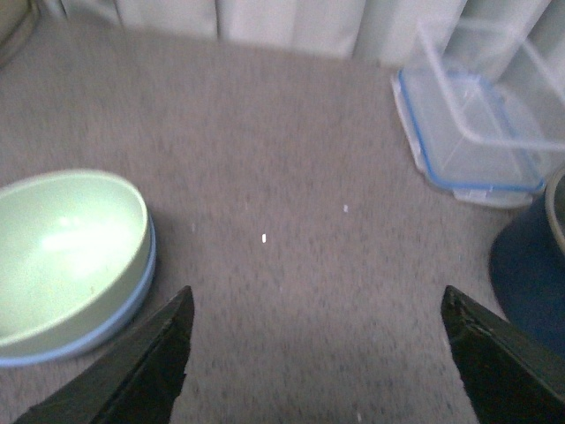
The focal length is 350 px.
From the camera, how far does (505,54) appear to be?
46.1 centimetres

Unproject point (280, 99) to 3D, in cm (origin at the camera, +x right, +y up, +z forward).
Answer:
(-0.4, 16.5, 49.4)

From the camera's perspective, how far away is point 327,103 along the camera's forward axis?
49.6cm

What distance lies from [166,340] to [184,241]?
0.274m

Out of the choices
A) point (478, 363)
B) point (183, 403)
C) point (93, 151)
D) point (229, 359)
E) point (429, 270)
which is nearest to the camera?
point (478, 363)

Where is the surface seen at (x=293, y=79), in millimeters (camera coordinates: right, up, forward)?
(15, 198, 509)

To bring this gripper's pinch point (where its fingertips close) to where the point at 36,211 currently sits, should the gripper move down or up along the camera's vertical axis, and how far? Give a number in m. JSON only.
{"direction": "up", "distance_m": 0.026}

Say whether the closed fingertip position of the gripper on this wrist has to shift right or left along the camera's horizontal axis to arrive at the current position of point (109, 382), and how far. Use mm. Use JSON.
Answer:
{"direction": "left", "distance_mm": 41}

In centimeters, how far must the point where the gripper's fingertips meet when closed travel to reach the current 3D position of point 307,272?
22.8

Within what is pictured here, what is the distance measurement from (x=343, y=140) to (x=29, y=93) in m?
0.415

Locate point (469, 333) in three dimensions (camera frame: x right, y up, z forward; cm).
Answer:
(4.6, -2.9, 8.6)

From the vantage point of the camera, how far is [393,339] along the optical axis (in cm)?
28.6

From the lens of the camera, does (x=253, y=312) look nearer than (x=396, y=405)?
No

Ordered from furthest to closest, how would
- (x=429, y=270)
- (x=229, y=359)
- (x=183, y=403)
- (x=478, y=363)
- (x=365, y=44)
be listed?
(x=365, y=44) > (x=429, y=270) > (x=229, y=359) > (x=183, y=403) > (x=478, y=363)

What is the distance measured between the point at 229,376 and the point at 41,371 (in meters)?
0.133

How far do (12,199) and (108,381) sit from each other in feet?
0.896

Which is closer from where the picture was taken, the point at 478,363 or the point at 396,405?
the point at 478,363

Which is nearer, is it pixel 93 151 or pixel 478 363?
pixel 478 363

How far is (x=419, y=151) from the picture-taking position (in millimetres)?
415

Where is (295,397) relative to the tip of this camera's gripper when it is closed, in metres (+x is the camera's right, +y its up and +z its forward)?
(0.001, -0.109, 0.155)

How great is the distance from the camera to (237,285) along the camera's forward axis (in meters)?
0.315

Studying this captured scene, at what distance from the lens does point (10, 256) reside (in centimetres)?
27.1

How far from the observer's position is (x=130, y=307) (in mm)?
235

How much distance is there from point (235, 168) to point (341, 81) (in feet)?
0.728

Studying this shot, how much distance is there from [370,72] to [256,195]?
10.59 inches

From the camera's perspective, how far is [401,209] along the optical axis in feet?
1.222

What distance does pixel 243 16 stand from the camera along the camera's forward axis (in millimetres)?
466
